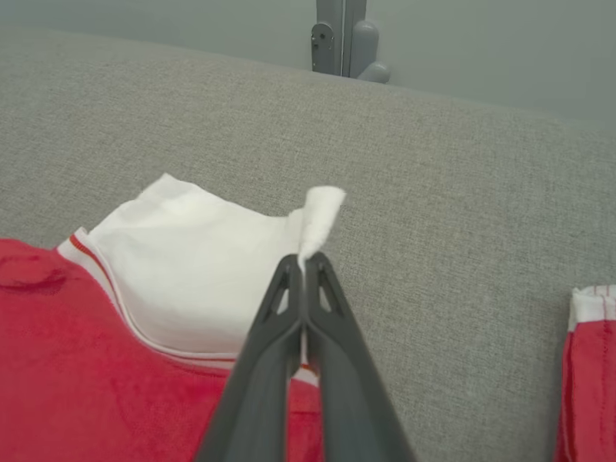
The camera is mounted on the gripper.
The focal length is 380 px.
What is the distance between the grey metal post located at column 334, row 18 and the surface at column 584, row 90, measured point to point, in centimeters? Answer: 36.5cm
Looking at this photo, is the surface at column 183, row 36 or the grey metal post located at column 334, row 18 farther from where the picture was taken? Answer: the surface at column 183, row 36
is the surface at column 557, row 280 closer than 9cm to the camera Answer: no
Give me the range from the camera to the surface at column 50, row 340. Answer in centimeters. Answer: 19.7cm
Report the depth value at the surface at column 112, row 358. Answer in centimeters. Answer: 19.0cm
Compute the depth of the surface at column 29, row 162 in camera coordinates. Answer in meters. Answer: 0.256m
